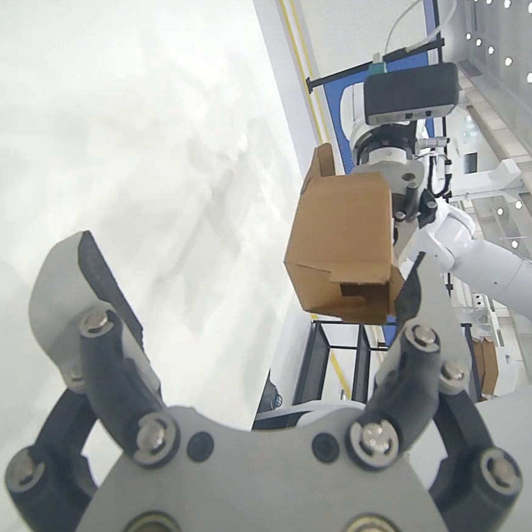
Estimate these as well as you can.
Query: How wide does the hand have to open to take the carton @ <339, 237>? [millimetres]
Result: 81 mm
